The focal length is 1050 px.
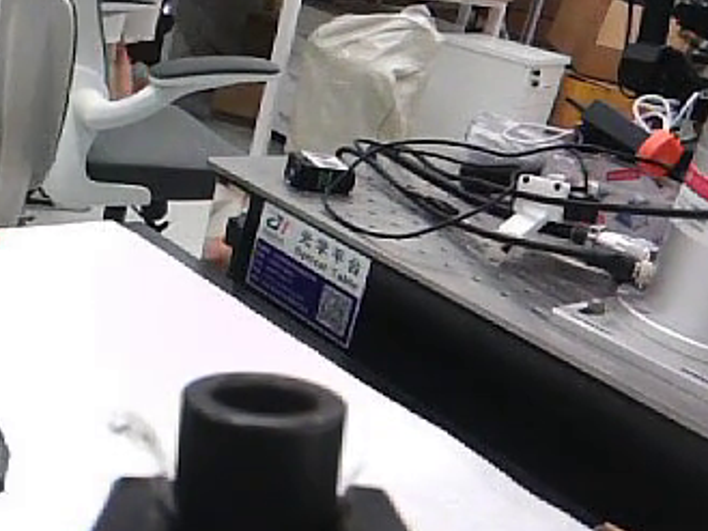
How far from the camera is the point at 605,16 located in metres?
3.87

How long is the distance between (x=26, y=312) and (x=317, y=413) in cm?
54.2

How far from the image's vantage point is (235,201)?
0.81 m

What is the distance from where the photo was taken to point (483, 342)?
654mm

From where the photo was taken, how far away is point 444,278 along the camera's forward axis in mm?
689

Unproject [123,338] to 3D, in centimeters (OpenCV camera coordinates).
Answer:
(-13.9, 4.4, 62.3)

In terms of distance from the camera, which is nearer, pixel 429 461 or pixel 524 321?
pixel 429 461

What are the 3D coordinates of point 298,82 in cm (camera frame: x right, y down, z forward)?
(-18.5, -60.1, 346.2)

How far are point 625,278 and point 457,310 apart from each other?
11.3 centimetres

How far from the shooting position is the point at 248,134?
360.2 cm

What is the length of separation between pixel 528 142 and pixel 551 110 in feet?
9.13

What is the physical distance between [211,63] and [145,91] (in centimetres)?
15.2

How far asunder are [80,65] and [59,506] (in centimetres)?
152.2

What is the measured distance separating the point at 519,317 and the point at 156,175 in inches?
54.74

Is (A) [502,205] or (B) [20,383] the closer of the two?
(B) [20,383]

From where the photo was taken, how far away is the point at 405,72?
329.8 cm

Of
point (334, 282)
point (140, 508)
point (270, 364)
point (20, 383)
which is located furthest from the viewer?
point (334, 282)

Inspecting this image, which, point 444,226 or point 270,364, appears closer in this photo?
point 270,364

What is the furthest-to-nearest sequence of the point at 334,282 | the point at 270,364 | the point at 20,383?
the point at 334,282
the point at 270,364
the point at 20,383

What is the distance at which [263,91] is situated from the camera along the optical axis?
11.633 feet

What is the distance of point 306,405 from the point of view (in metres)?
0.12

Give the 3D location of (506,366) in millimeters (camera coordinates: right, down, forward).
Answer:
(91, 61, 642)

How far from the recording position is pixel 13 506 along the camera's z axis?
17.49 inches
